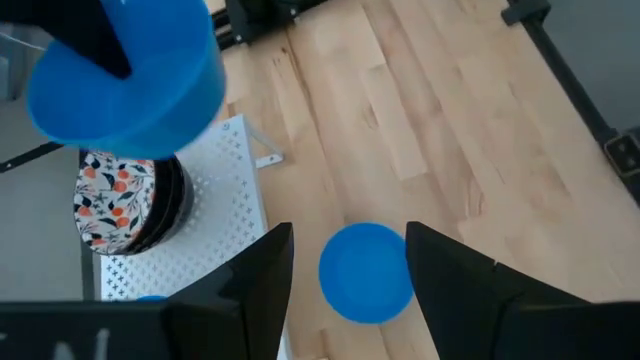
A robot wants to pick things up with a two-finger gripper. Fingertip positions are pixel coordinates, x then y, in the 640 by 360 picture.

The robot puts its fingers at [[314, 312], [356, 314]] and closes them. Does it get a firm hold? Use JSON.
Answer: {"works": false, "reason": "finger_hits_object"}

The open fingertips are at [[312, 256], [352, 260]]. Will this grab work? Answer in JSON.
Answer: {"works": true}

